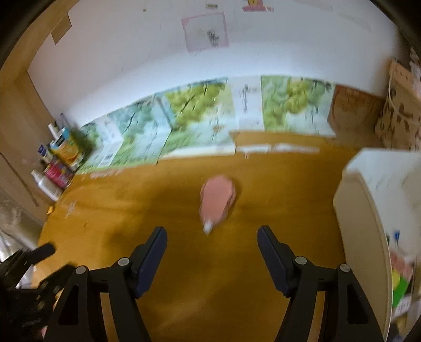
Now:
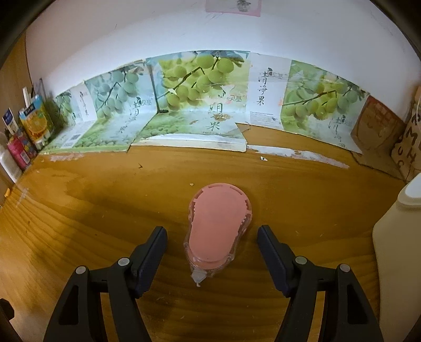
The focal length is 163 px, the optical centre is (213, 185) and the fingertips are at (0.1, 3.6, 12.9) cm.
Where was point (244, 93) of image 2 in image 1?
[232, 107]
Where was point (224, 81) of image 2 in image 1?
[214, 101]
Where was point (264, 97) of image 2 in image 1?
[247, 107]
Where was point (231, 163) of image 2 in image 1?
[225, 163]
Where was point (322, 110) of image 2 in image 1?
[295, 107]
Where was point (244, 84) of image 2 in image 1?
[230, 100]
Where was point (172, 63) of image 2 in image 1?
[174, 95]
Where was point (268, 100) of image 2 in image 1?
[250, 108]
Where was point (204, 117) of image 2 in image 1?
[206, 130]
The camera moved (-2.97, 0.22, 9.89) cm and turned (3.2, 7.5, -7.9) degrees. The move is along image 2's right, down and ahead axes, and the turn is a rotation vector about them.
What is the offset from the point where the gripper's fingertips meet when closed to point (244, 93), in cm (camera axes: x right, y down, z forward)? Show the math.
In image 1: (232, 107)
Lens distortion: too large to triangulate
Estimated depth ≈ 21.4 cm
Right of the camera ≈ 4.8 cm
Down from the camera ≈ -13.9 cm
From the fingertips = (right, down, depth) − fingertips = (4.8, -13.9, 21.4) − (0.1, 3.6, 12.9) = (4.7, -17.5, 8.5) cm
Would closing now pinch that exact spot? no
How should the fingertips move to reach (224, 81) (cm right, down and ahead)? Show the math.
In image 1: (214, 101)
Lens distortion: too large to triangulate
Estimated depth ≈ 20.3 cm
Right of the camera ≈ 1.6 cm
Down from the camera ≈ -15.4 cm
From the fingertips = (right, down, depth) − fingertips = (1.6, -15.4, 20.3) − (0.1, 3.6, 12.9) = (1.5, -19.0, 7.4) cm
Would closing now pinch that exact spot? no
